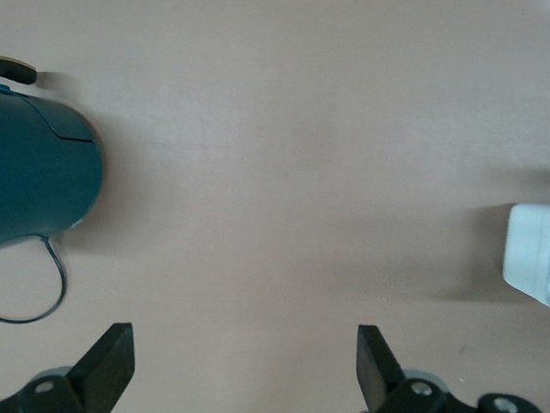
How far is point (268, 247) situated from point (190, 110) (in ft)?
0.88

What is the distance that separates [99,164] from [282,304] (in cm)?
39.1

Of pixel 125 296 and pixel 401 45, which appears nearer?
pixel 401 45

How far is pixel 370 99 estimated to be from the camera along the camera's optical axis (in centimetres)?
63.2

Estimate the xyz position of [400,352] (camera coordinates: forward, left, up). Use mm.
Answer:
(673, -221, -258)

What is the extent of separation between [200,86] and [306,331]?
460mm

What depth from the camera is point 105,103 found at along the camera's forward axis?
63.7cm

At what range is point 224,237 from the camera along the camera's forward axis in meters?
0.66

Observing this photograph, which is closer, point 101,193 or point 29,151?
point 29,151

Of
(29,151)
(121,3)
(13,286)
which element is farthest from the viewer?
(13,286)

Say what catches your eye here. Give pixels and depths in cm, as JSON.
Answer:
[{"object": "bin", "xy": [537, 261], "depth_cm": 56.2}]

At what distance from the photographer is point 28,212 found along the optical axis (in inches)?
18.67

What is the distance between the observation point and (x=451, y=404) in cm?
10.5

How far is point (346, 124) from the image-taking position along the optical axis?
0.64 m

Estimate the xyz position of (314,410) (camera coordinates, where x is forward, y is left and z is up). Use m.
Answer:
(0.685, -0.072, -0.368)

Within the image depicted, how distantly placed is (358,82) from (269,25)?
174mm

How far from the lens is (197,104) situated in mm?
636

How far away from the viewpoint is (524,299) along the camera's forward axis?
26.05 inches
